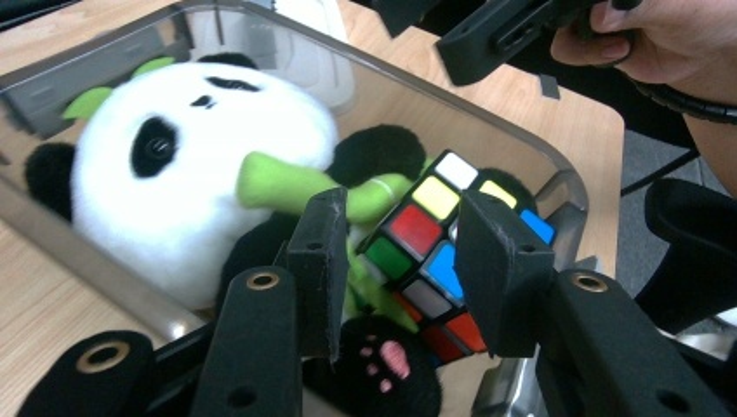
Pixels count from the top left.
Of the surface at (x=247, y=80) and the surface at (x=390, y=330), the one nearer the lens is the surface at (x=390, y=330).
